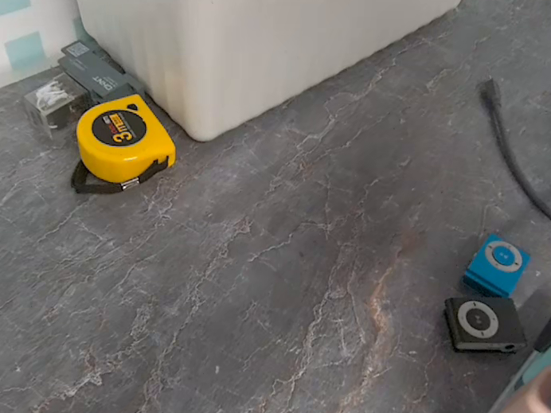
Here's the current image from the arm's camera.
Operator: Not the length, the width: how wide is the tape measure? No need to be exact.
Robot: 6 centimetres
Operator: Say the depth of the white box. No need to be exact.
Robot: 31 centimetres
